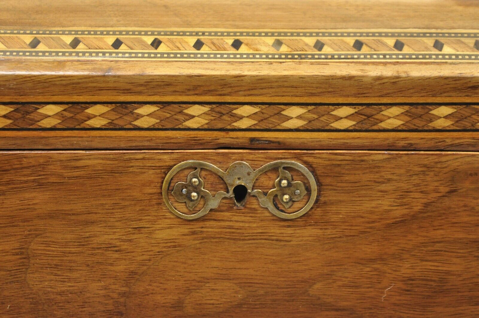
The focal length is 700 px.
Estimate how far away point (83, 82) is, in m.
0.281
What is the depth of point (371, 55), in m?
0.292
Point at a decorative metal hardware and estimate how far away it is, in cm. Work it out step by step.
Position in the image: (244, 182)
Edge pixels: (162, 187), (316, 187)
Size in the image = 316 − 162 = 154 px
Real size ≈ 6.5 cm
Depth = focal length × real size ÷ size in the image = 700 × 6.5 ÷ 154 = 29.5 cm
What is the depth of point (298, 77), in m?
0.280
